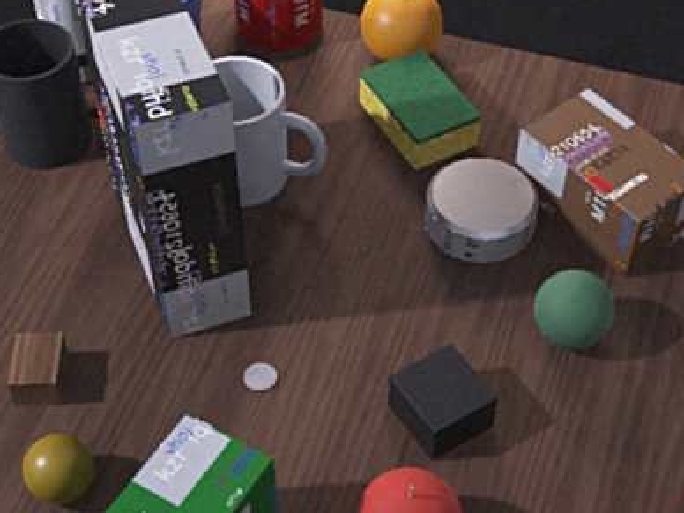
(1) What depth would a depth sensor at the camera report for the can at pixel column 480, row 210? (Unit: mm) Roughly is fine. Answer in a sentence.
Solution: It's 945 mm away.
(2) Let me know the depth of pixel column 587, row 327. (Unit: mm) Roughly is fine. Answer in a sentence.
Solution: The depth is 865 mm.
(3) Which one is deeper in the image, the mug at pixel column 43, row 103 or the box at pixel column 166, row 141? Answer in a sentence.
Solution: The mug is further away.
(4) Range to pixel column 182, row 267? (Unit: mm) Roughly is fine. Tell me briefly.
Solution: 857 mm or so.
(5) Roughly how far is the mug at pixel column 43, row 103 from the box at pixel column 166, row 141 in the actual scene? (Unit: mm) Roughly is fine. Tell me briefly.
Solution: Somewhere around 240 mm.
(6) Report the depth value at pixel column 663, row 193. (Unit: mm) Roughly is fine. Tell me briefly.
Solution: 919 mm from the camera.
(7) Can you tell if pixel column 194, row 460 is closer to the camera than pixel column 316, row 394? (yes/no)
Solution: yes
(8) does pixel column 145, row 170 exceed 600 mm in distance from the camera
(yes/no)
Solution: yes
